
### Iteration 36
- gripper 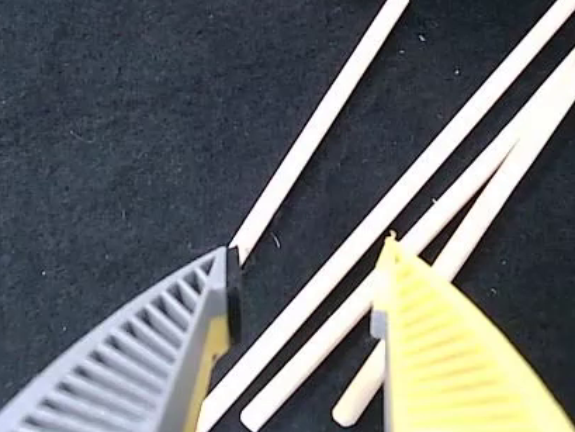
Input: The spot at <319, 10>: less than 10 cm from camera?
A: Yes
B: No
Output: B
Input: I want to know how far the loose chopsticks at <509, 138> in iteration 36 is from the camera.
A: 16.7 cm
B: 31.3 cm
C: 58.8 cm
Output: A

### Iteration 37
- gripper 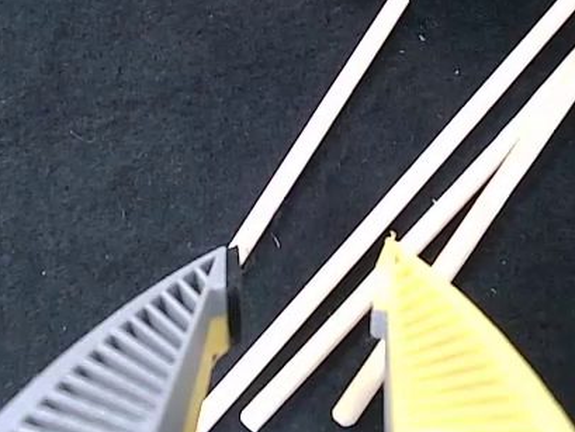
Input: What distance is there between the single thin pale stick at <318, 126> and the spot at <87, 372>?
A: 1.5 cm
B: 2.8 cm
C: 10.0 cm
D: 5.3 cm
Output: C

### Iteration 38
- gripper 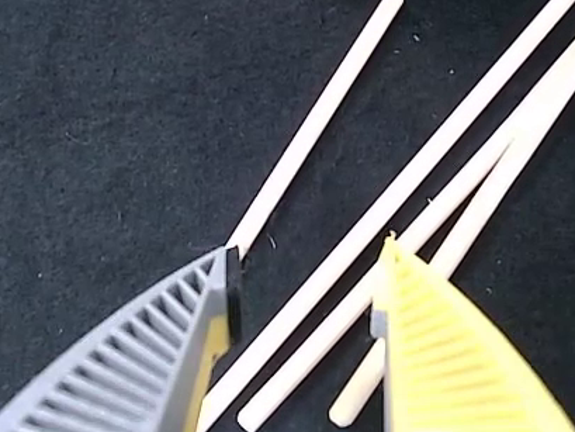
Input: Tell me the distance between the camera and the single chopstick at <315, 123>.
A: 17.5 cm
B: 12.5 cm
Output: A
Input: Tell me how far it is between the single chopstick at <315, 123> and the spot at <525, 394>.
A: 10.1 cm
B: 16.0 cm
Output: A
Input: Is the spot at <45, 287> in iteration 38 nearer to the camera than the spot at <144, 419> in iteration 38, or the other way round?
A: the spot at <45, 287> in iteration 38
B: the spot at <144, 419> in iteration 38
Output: B

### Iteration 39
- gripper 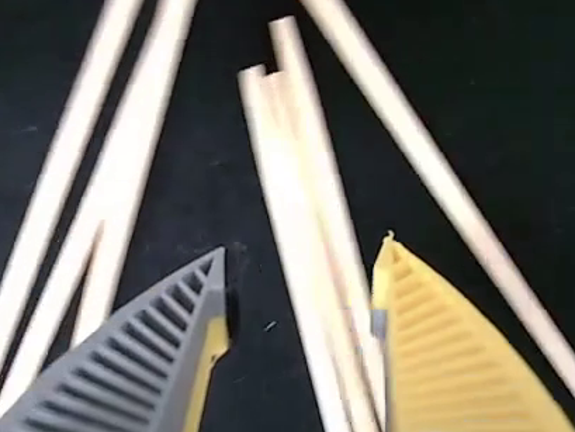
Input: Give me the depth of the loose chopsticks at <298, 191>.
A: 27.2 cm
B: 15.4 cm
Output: B
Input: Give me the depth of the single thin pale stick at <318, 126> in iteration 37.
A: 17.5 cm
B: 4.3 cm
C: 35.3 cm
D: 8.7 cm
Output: A
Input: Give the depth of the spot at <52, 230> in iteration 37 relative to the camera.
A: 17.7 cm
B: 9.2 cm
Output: A
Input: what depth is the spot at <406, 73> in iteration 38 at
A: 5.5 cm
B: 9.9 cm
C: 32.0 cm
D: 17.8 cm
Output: D
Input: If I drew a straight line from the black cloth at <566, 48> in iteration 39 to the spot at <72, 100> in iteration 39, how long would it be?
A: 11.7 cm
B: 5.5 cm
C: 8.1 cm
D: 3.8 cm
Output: A
